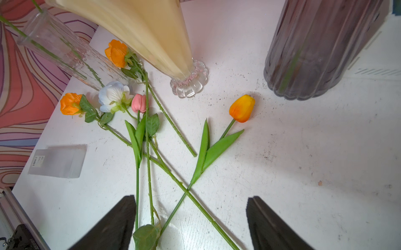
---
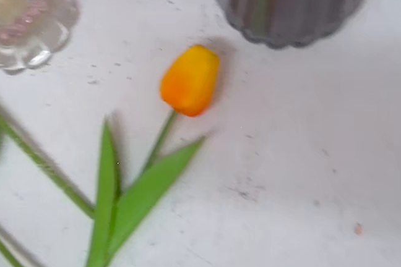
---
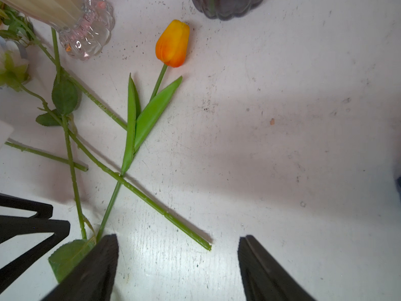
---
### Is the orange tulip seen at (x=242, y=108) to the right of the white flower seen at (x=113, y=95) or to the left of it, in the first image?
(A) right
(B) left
(A) right

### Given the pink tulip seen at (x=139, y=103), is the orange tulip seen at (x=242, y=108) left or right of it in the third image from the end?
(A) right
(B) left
(A) right

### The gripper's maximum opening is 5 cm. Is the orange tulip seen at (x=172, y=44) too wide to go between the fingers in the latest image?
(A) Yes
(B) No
(B) No

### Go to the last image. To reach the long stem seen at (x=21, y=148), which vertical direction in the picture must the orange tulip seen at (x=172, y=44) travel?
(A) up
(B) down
(B) down

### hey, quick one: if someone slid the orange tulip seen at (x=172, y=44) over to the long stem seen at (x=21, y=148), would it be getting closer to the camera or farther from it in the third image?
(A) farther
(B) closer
(A) farther

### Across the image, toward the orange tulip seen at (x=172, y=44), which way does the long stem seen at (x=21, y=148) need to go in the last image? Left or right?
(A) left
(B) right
(B) right

